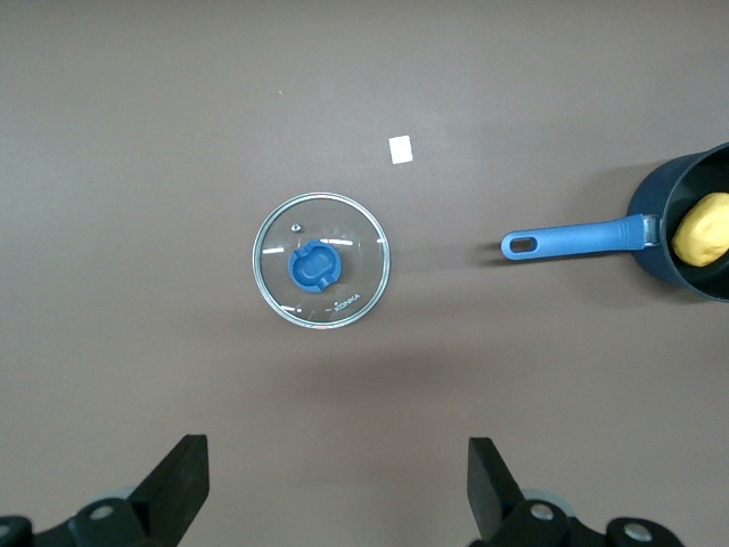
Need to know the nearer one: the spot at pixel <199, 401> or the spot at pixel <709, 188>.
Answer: spot at pixel <709, 188>
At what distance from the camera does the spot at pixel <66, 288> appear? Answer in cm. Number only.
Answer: 57.0
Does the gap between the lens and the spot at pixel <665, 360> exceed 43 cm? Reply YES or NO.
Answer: YES
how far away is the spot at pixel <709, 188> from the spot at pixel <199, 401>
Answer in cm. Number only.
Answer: 67.5
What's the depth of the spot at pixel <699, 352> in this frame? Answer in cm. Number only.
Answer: 55.6
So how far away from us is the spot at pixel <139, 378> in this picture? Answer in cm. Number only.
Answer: 58.4
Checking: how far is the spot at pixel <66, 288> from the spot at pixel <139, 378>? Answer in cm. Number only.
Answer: 15.0
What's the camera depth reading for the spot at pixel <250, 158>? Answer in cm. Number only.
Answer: 54.1
